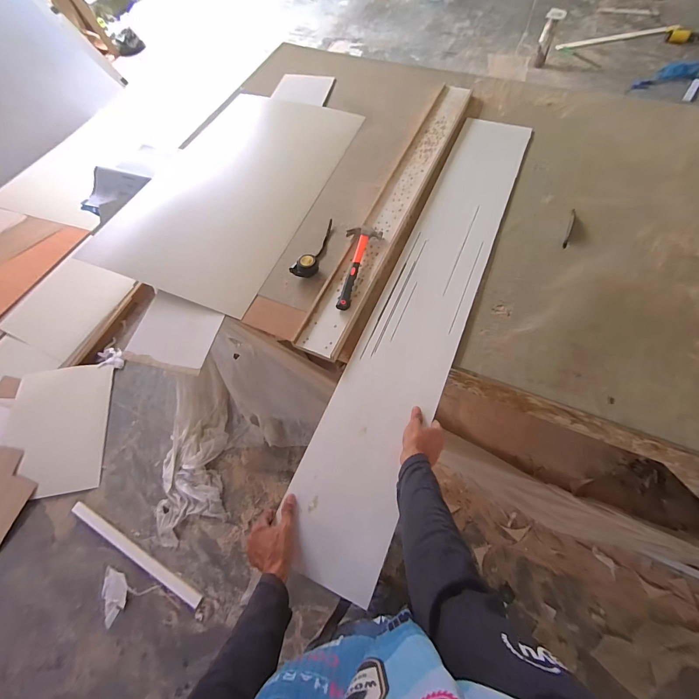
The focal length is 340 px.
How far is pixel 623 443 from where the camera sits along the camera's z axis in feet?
2.541

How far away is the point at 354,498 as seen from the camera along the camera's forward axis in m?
0.664

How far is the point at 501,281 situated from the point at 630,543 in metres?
1.020

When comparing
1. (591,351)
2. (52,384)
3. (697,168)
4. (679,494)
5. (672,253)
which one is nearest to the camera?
(591,351)

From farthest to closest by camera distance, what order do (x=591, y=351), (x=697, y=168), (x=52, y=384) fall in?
1. (x=52, y=384)
2. (x=697, y=168)
3. (x=591, y=351)

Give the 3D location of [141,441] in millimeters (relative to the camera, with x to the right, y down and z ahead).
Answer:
(-921, 407, 1519)

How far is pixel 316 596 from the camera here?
1.214m

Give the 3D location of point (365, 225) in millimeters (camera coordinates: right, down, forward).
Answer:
(42, -339, 940)

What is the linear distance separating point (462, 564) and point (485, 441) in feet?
3.083

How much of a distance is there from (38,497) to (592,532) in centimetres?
211.0

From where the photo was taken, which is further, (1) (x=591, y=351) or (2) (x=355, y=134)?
(2) (x=355, y=134)

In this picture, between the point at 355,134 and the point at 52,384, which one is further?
the point at 52,384

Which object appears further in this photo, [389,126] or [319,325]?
[389,126]

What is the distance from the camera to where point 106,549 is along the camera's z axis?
1.302 m

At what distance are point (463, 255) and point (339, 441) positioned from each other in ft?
1.883

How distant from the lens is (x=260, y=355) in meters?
1.339

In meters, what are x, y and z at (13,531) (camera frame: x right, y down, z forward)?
(-1.337, 0.724, 1.369)

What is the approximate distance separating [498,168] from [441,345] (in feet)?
2.101

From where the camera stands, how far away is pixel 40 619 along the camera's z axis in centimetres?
122.5

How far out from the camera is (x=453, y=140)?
1098mm

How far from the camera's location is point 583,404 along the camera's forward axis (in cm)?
71.5

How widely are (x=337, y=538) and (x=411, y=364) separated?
381 millimetres

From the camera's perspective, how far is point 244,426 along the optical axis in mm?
1506
